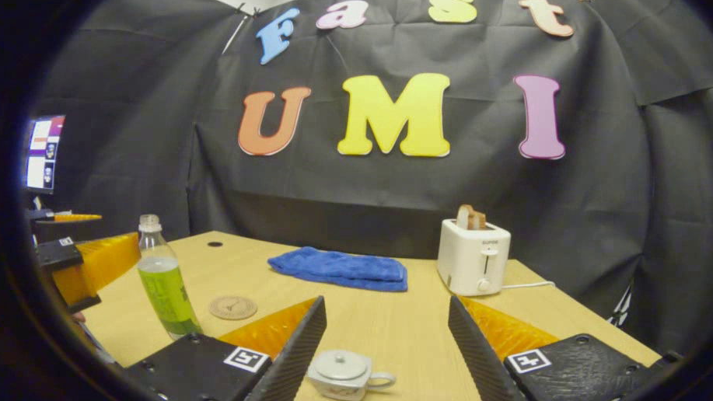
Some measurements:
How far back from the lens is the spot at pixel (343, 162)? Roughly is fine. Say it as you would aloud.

Seventy-nine centimetres

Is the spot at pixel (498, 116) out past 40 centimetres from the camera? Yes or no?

Yes

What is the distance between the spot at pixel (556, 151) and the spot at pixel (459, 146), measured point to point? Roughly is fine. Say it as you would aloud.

Thirty centimetres

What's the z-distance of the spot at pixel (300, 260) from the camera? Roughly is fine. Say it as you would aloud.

Sixty-five centimetres

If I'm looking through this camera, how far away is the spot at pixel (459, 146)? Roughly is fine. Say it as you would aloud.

Sixty-seven centimetres

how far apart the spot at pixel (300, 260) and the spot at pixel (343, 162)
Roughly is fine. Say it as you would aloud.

Thirty-seven centimetres

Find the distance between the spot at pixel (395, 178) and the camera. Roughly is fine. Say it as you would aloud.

Seventy-four centimetres

